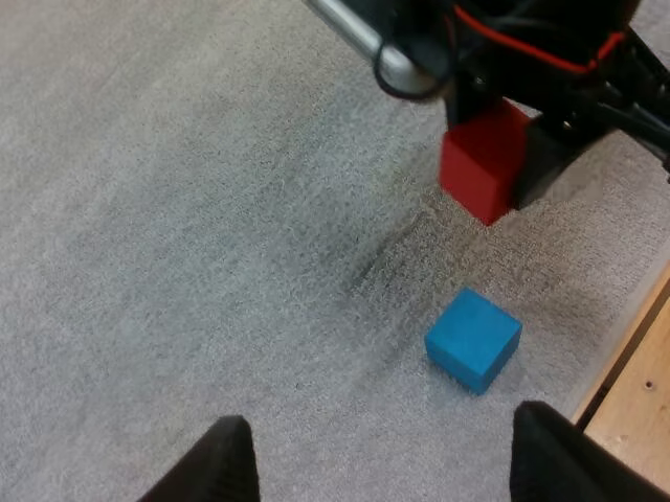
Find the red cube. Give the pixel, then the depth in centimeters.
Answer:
(483,161), 30.4 centimeters

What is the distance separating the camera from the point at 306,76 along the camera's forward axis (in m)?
0.53

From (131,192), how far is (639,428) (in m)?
0.40

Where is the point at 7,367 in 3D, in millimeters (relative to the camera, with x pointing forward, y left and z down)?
(457, 242, 75)

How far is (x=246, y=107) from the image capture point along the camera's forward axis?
52.5cm

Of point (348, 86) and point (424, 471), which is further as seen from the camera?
point (348, 86)

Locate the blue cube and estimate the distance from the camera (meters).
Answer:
[473,339], 0.357 meters

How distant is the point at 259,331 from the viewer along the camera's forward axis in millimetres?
431

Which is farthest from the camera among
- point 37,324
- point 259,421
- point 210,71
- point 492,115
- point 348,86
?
point 210,71

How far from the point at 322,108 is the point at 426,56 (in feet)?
1.03

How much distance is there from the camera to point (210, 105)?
21.02 inches

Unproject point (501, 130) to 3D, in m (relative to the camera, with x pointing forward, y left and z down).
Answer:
(0.308, -0.074, -0.064)

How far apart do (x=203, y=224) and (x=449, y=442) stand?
0.24 meters

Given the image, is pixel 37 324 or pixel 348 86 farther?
pixel 348 86

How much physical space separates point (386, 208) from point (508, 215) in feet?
0.28

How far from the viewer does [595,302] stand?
0.40 meters

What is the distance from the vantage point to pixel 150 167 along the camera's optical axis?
51.6 centimetres

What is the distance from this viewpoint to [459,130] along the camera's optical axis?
12.39 inches

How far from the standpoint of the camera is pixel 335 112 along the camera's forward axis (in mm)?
504
